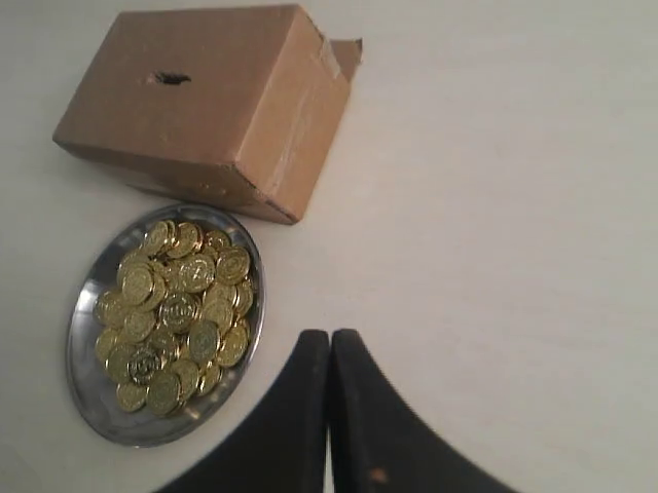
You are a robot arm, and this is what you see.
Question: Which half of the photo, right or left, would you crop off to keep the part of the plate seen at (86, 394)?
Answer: right

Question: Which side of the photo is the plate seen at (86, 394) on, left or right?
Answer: left

